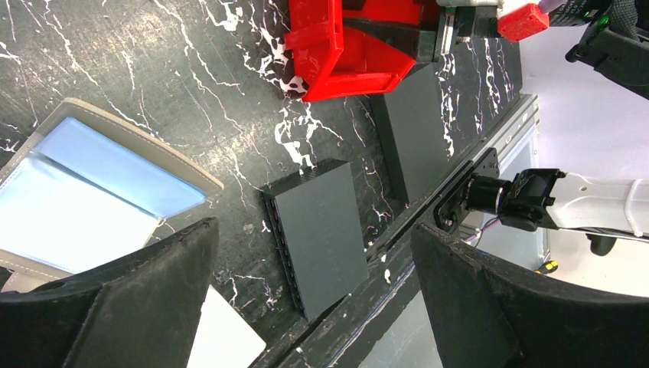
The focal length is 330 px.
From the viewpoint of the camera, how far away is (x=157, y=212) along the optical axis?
260 millimetres

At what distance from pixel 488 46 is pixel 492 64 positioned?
34 mm

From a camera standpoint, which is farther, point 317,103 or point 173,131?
point 317,103

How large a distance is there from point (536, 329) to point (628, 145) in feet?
2.619

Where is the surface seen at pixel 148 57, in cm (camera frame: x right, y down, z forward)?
(-13.0, -9.9, 25.1)

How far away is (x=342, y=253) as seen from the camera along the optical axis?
38.6 cm

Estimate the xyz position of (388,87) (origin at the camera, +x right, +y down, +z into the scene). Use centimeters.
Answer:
(7.5, -10.7, 35.4)

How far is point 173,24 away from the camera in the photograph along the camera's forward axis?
25.7 centimetres

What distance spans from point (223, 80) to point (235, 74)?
13 millimetres

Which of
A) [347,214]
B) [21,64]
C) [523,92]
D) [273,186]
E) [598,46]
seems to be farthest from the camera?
[523,92]

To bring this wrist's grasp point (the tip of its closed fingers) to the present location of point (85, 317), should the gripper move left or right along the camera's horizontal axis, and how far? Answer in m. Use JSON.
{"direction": "left", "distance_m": 0.044}

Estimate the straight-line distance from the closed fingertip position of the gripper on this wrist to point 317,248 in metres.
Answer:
0.216

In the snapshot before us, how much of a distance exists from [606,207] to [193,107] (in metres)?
0.485

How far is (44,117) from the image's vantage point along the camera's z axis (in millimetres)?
220

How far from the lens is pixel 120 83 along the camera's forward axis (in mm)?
243

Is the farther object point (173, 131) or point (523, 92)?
point (523, 92)

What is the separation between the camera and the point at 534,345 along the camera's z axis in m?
0.065

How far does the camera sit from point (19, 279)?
22.5cm

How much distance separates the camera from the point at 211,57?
279mm

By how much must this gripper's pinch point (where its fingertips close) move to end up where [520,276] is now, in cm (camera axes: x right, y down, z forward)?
(5.3, 0.5, -6.8)

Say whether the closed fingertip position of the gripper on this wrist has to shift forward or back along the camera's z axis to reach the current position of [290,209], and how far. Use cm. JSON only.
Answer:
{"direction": "forward", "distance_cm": 18.0}

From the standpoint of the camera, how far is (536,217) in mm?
473

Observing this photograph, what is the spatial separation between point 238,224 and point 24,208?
16.0 cm

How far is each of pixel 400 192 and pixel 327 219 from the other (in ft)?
0.455

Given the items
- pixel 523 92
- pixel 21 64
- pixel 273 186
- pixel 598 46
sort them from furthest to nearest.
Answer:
pixel 523 92, pixel 273 186, pixel 598 46, pixel 21 64

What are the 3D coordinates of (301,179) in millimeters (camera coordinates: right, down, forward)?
(-17, -8, 344)
